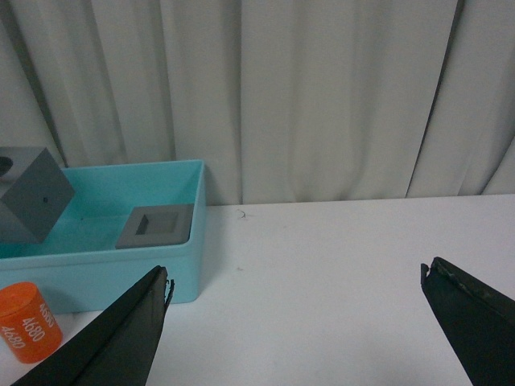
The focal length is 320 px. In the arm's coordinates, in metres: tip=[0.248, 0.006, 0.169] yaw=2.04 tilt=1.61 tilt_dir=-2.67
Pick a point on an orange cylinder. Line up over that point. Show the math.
Orange cylinder: at (30, 333)
Going straight down, the gripper lands: below the image
Gap right in the image ≈ -0.253 m
Gap up in the image ≈ 0.147 m
Image right, in the arm's axes = (cos(yaw), sin(yaw)) = (cos(2.04), sin(2.04)) = (-0.452, 0.892)
Image up, in the arm's axes = (-sin(yaw), cos(yaw)) = (-0.892, -0.452)
Move = gap right × image right + gap up × image up = -0.253 × (-0.452, 0.892) + 0.147 × (-0.892, -0.452) = (-0.017, -0.292) m
Goal = tip + move = (0.248, 0.006) + (-0.017, -0.292) = (0.231, -0.286) m
Length of the move = √((-0.017)² + (-0.292)²) = 0.292 m
Lined up before moving (within 0.02 m)? 0.292 ≥ 0.02, so no
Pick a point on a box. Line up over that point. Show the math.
Box: at (81, 273)
Going straight down, the gripper lands: below the image
Gap right in the image ≈ -0.218 m
Gap up in the image ≈ 0.204 m
Image right, in the arm's axes = (cos(yaw), sin(yaw)) = (cos(2.04), sin(2.04)) = (-0.452, 0.892)
Image up, in the arm's axes = (-sin(yaw), cos(yaw)) = (-0.892, -0.452)
Move = gap right × image right + gap up × image up = -0.218 × (-0.452, 0.892) + 0.204 × (-0.892, -0.452) = (-0.083, -0.287) m
Goal = tip + move = (0.248, 0.006) + (-0.083, -0.287) = (0.165, -0.281) m
Length of the move = √((-0.083)² + (-0.287)²) = 0.299 m
Lined up before moving (within 0.02 m)? 0.299 ≥ 0.02, so no
